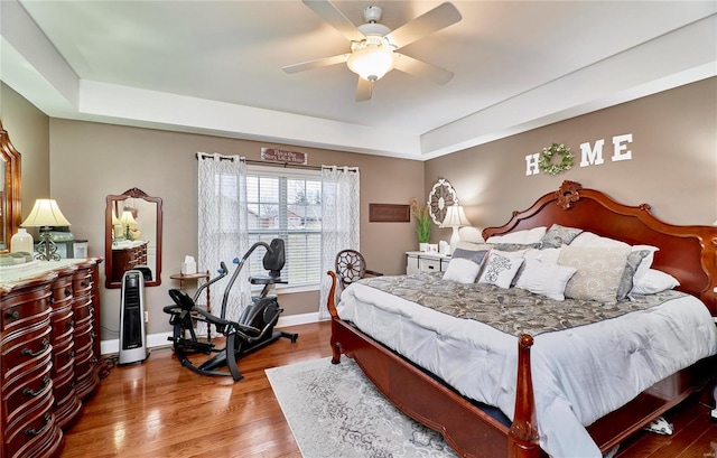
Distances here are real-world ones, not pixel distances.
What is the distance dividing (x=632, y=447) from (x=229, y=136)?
4543 mm

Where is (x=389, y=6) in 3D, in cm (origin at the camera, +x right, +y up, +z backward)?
(20, 145, -209)

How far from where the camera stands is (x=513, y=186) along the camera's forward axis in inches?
156

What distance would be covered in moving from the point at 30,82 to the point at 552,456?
4.08 m

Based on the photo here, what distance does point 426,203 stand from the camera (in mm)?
5410

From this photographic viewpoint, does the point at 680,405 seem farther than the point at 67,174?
No

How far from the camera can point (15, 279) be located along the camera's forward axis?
1.68m

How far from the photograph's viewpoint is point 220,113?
3744 mm

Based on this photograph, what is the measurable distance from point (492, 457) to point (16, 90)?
4181 mm

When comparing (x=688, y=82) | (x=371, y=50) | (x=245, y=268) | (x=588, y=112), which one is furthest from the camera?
(x=245, y=268)

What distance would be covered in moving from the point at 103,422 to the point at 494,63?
412cm

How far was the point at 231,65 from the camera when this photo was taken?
2.90 metres

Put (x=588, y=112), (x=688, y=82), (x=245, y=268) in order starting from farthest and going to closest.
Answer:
(x=245, y=268)
(x=588, y=112)
(x=688, y=82)

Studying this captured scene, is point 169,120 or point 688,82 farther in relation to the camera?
point 169,120

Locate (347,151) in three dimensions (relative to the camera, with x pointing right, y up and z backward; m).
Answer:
(-0.16, 1.14, -4.76)

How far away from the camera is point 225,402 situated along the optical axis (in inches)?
97.6

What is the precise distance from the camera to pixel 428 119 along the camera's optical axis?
431 centimetres

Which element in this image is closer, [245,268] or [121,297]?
[121,297]

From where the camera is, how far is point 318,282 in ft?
15.2

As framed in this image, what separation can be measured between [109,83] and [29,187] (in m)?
1.24

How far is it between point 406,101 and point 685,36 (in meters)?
2.28

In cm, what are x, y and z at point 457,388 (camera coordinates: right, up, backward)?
(51, -82, -166)

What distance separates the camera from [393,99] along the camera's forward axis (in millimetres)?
3639
